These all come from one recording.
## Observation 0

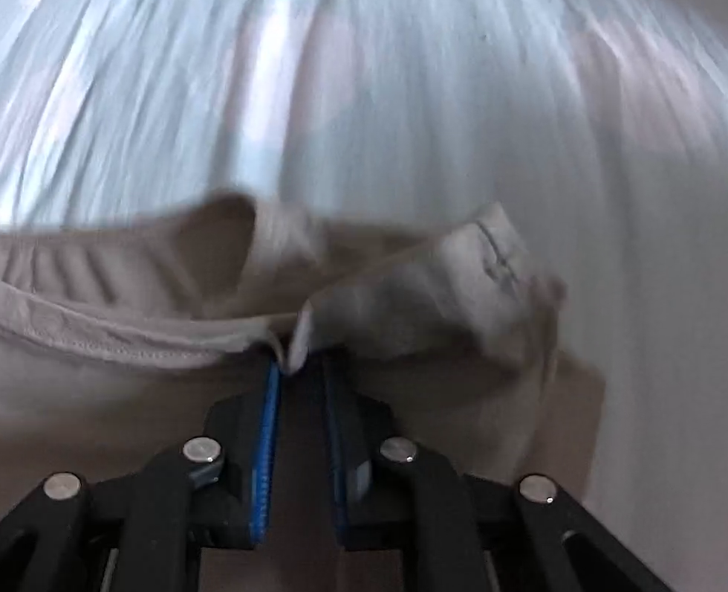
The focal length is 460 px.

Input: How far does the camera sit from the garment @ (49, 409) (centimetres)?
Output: 12.6
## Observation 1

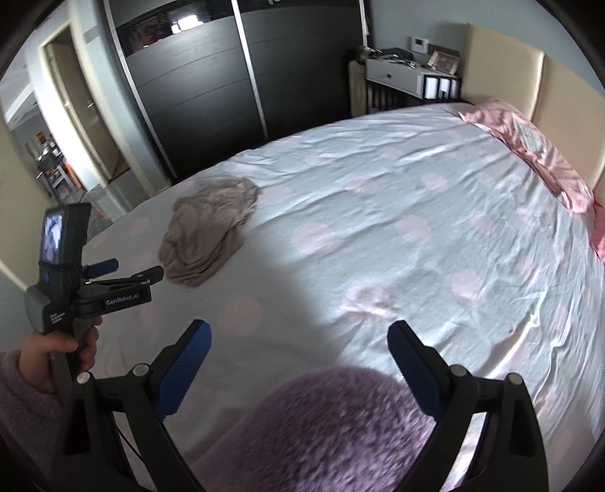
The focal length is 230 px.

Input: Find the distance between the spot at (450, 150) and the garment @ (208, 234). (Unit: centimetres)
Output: 67.7
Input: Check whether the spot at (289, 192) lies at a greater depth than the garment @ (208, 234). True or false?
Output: true
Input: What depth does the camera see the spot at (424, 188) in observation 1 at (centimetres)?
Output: 43.7
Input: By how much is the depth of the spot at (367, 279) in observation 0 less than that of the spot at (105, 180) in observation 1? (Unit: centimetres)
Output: 175.8
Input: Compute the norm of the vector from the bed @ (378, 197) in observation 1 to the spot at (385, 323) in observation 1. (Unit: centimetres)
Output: 25.4
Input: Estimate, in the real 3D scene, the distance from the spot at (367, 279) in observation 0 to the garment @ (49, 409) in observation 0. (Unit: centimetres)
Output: 11.7
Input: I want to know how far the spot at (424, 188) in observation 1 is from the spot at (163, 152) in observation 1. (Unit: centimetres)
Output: 150.2
